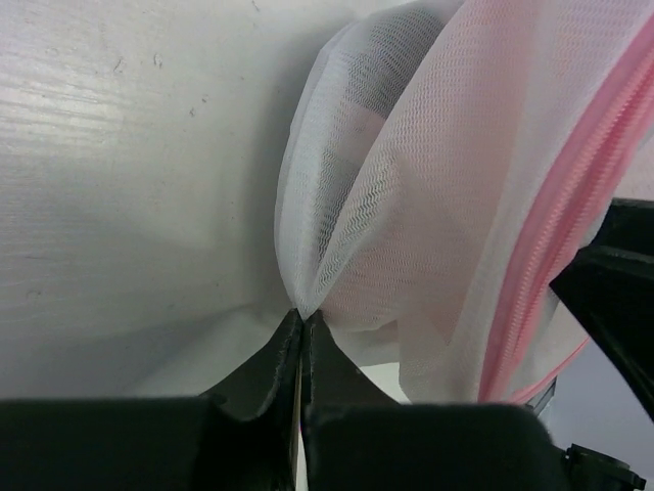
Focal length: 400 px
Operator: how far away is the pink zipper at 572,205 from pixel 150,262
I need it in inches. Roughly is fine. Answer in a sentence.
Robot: The real-world distance between pixel 150,262 and the pink zipper at 572,205 is approximately 5 inches.
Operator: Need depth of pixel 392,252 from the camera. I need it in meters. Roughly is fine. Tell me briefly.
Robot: Pixel 392,252 sits 0.14 meters from the camera.
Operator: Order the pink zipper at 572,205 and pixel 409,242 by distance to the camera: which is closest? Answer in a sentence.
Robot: Of the pink zipper at 572,205 and pixel 409,242, the shallower in depth is the pink zipper at 572,205.
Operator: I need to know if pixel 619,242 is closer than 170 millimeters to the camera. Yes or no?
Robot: yes
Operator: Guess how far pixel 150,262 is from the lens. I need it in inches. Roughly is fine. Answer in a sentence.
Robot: From the viewpoint of this photo, pixel 150,262 is 5 inches away.
